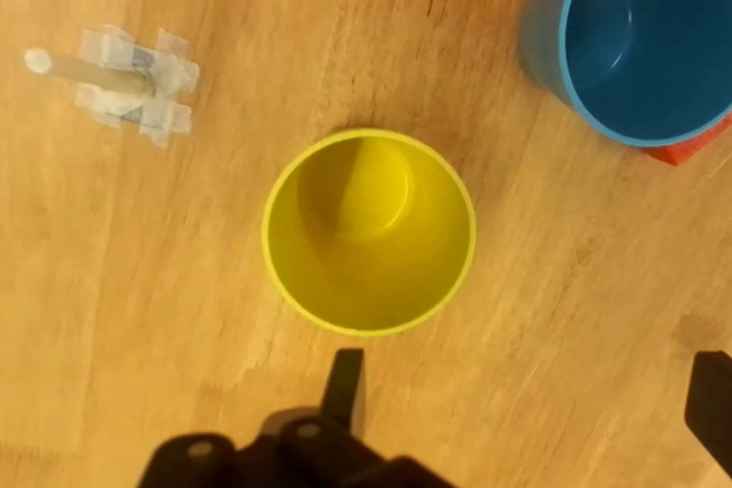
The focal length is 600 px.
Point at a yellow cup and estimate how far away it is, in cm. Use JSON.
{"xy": [370, 213], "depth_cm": 30.1}
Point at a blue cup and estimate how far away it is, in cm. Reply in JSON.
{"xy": [649, 63], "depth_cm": 27.0}
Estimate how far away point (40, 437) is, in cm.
33.0
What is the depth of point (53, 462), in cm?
33.7
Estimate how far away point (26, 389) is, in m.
0.317
